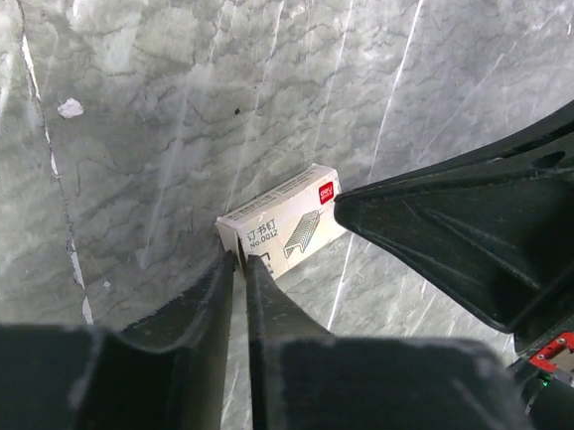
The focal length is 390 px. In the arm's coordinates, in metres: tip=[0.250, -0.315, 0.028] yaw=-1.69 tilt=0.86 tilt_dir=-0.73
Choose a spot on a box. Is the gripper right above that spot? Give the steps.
Box: at (281, 227)
Going straight down, the gripper lands at: (235, 260)
Offset right in the picture ≈ 0.019 m
Offset up in the picture ≈ 0.011 m
Picture right, in the arm's axes = (cos(yaw), sin(yaw)) = (cos(-1.69), sin(-1.69)) = (-0.119, -0.993)
Picture up, in the arm's axes = (-sin(yaw), cos(yaw)) = (0.993, -0.119)
Move = offset right × picture right + offset up × picture up = 0.019 × (-0.119, -0.993) + 0.011 × (0.993, -0.119) = (0.009, -0.020) m
Target = tip + move = (0.250, -0.315) + (0.009, -0.020) = (0.259, -0.335) m
Length of the move = √(0.009² + (-0.020)²) = 0.022 m
Lined up (within 0.02 m)? 0.022 ≥ 0.02, so no
